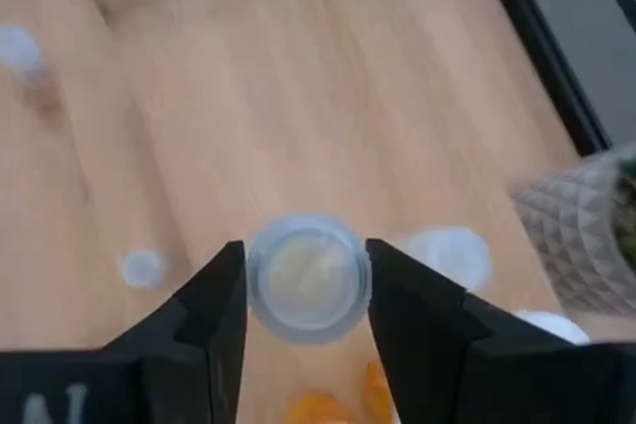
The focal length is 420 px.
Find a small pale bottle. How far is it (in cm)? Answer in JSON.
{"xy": [307, 278], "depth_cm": 9.6}
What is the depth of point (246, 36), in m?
0.260
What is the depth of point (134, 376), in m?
0.035
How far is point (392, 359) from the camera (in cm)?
8.3
